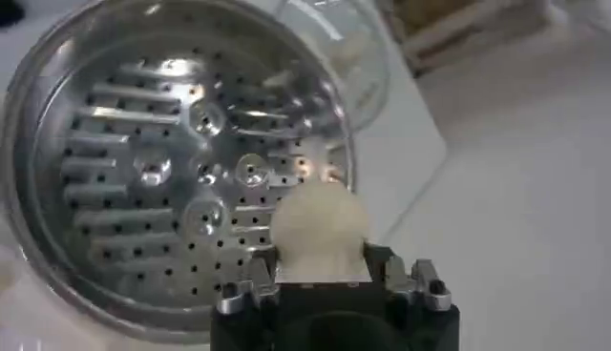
Question: I'd like to know which is nearer the camera: point (x=324, y=301) or point (x=487, y=137). Tell me briefly.
Answer: Out of point (x=324, y=301) and point (x=487, y=137), closest to the camera is point (x=324, y=301).

Question: Depth estimate for point (x=74, y=40), please. (in cm) Tell me briefly.
Answer: Seen from the camera, point (x=74, y=40) lies at a depth of 23.5 centimetres.

Question: Which of point (x=131, y=65) or point (x=239, y=131) is the shorter distance from the camera? Tell me briefly.
Answer: Comparing point (x=131, y=65) and point (x=239, y=131), the smaller distance from the camera belongs to point (x=131, y=65).

Question: I'd like the distance from the camera to point (x=175, y=83). (in cm) Tell me briefly.
Answer: Along the camera's viewing axis, point (x=175, y=83) is 31.9 centimetres out.

Question: Tell me how far into the scene point (x=76, y=51) sits, measured from the camera. (in cm) Tell me briefly.
Answer: The distance from the camera to point (x=76, y=51) is 25.1 centimetres.

Question: Next, the distance between point (x=175, y=83) and point (x=131, y=65). (in cm) Tell me briefly.
Answer: Point (x=131, y=65) lies at a distance from point (x=175, y=83) of about 4.2 centimetres.

